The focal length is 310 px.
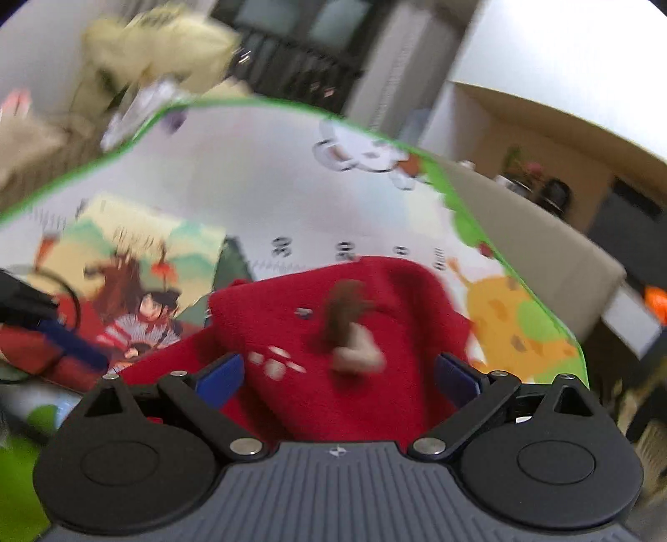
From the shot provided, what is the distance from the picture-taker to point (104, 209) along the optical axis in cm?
31.4

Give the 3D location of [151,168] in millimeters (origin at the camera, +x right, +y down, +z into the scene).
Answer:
(-289, -179, 396)

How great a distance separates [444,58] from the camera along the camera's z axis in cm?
219.8

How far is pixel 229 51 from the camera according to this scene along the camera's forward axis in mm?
711

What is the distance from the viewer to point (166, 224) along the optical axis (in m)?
0.36

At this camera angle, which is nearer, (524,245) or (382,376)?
(382,376)

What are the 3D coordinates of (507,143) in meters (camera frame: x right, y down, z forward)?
(1.187, -0.981, 1.779)

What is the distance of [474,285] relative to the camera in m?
0.57

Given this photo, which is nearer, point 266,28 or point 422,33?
point 266,28

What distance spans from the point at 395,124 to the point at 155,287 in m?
2.70

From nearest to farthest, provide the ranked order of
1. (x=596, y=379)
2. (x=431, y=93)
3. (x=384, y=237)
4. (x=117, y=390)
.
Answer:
(x=117, y=390) < (x=384, y=237) < (x=596, y=379) < (x=431, y=93)

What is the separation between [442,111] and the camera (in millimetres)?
1771

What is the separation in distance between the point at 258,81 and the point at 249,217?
2.23m

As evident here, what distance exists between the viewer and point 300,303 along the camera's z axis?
0.21 m

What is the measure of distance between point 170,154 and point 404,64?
8.545 ft

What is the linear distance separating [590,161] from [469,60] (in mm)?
1008

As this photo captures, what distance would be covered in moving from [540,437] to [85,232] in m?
0.42

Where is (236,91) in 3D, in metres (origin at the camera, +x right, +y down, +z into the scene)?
(-0.206, -0.392, 0.522)

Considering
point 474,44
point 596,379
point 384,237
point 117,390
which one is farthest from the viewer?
point 474,44

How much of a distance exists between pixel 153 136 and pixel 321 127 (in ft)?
0.95

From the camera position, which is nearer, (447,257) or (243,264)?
(243,264)

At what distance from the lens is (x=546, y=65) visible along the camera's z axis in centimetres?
107.6

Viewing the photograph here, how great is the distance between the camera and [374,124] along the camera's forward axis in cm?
244.2
